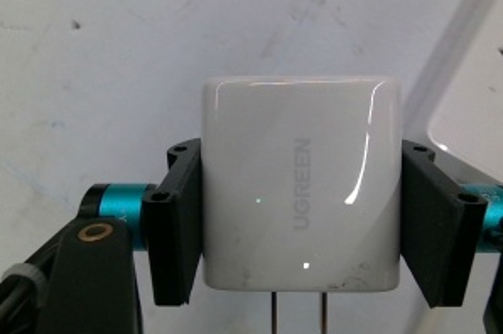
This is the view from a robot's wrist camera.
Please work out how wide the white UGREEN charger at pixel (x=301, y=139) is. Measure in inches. 2
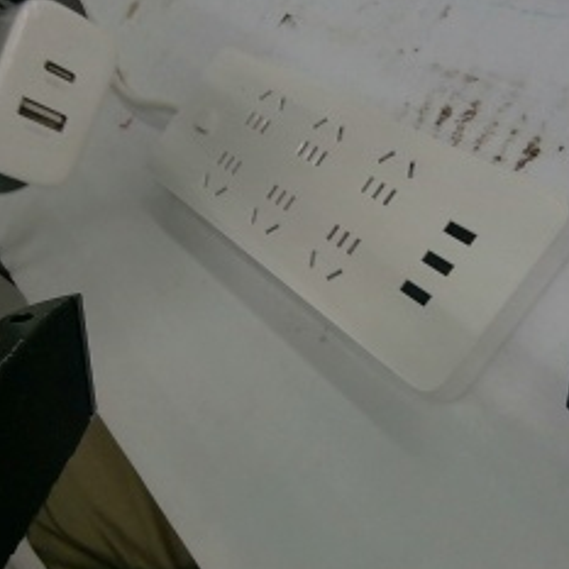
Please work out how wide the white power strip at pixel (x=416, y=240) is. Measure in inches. 3
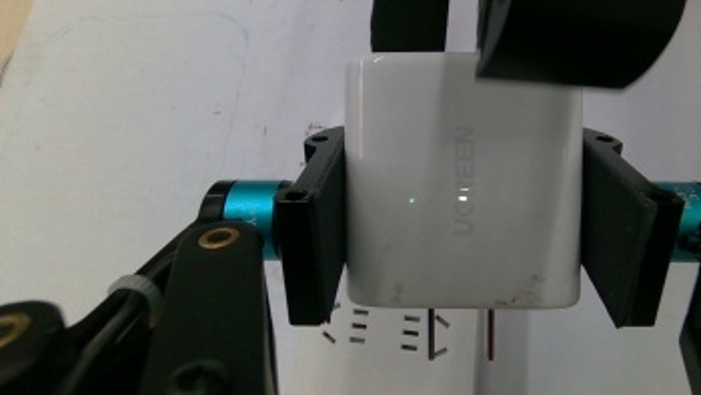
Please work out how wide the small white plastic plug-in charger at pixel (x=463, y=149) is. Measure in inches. 2
